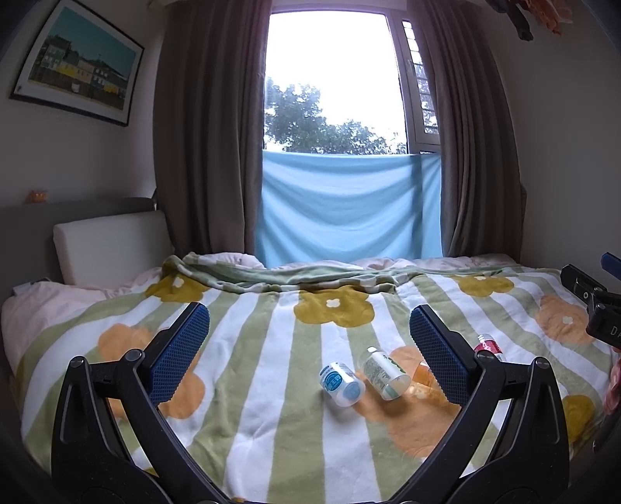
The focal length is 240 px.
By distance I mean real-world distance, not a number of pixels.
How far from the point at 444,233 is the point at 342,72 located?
120.2 cm

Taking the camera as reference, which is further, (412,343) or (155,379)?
(412,343)

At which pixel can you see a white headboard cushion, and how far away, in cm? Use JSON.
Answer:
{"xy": [109, 244], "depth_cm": 64.6}

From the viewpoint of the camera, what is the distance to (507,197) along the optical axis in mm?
1054

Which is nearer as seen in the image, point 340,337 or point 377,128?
point 340,337

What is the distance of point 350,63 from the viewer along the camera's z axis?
1.264 meters

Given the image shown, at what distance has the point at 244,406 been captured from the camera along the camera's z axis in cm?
34.0

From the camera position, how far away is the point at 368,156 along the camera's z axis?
4.165 ft

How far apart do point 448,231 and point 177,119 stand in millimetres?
1617

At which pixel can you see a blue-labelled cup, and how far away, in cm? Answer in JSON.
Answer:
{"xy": [342, 384], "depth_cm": 34.4}

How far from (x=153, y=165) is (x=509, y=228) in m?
2.123

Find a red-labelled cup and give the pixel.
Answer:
(487, 345)

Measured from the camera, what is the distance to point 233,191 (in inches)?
40.70

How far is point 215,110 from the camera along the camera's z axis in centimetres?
101.7

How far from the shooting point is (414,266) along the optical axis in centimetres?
101.5

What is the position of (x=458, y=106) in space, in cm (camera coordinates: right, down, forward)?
(89.0, -81.7, 104.7)

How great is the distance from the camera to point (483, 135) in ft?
3.410

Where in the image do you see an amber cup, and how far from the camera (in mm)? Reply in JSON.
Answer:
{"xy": [421, 382], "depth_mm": 352}

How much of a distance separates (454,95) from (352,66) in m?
0.698

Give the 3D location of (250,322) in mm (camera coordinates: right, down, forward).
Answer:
(-162, 219, 612)

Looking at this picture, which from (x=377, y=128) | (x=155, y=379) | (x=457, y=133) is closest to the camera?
(x=155, y=379)

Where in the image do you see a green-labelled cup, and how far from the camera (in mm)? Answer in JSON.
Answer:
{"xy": [384, 372], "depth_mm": 366}
